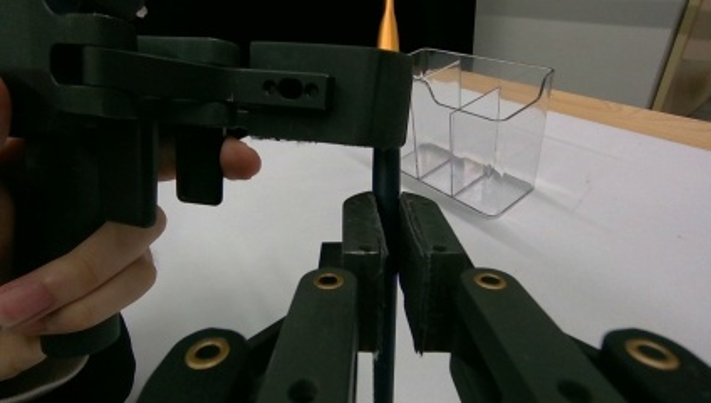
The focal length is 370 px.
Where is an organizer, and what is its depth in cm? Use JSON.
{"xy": [473, 126], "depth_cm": 25.5}
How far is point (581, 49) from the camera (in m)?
1.259
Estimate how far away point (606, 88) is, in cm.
125.3
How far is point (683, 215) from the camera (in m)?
0.257
